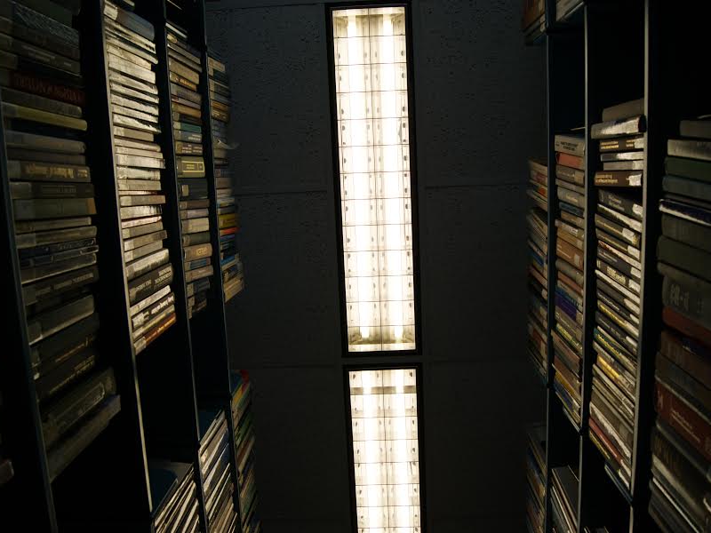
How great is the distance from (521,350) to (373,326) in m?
0.74

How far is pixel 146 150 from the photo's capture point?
5.35ft

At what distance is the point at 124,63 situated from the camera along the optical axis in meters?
1.52

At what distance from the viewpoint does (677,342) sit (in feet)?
4.28

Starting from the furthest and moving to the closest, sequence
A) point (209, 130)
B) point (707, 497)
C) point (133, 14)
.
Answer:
point (209, 130) → point (133, 14) → point (707, 497)

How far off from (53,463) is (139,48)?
3.42ft

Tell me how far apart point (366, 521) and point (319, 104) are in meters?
2.17

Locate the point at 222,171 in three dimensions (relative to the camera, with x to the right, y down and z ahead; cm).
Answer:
(-56, -41, 260)

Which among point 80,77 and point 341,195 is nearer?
point 80,77

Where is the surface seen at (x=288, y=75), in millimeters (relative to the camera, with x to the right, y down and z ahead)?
(-312, -892, 2853)

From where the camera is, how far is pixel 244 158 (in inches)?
115

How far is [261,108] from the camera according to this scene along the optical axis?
9.45 ft

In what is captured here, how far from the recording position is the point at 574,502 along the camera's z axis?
2.13 meters

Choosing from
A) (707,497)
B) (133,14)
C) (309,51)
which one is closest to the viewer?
(707,497)

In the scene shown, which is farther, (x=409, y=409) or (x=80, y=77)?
(x=409, y=409)

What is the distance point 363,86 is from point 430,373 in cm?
145

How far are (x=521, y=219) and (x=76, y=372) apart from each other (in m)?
2.18

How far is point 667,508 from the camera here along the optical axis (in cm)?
136

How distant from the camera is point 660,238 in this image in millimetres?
1334

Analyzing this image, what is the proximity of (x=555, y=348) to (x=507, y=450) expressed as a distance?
1109 millimetres

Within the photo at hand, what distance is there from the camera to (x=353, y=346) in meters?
3.12

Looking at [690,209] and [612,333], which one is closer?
[690,209]

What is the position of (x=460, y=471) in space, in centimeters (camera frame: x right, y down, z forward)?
(55, 106, 316)
